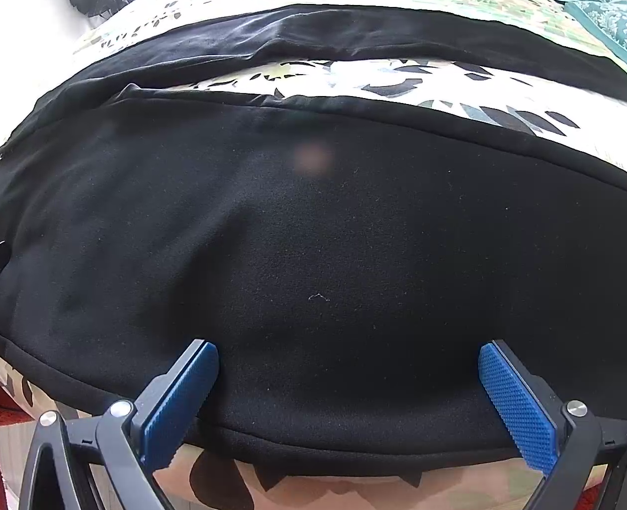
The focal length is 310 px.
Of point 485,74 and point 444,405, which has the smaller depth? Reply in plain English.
That would be point 444,405.

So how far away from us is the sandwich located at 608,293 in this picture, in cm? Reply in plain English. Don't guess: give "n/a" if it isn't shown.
n/a

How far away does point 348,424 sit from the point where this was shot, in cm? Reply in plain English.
It's roughly 8.7 centimeters from the lens.

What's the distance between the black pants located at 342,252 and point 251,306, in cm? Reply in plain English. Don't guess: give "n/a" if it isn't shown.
My estimate is 4.0 centimeters.

